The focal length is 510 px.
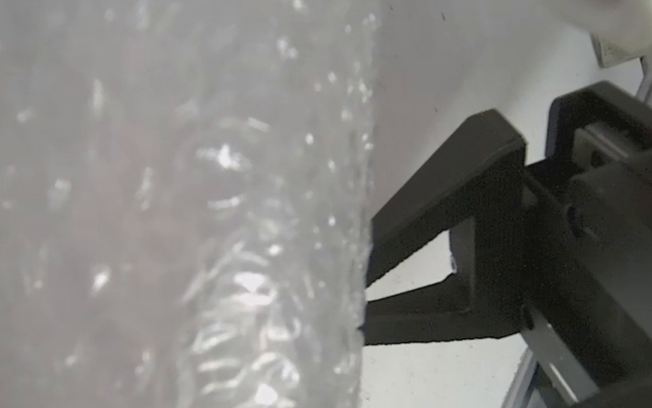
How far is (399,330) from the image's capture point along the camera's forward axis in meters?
0.163

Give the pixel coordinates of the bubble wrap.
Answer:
(177,221)

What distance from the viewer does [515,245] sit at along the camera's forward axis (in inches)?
6.34

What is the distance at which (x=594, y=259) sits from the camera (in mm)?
133

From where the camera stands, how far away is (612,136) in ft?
0.447

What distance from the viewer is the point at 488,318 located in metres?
0.167

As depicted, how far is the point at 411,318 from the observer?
0.528ft

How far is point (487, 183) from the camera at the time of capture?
0.150 meters

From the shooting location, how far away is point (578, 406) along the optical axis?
101 millimetres
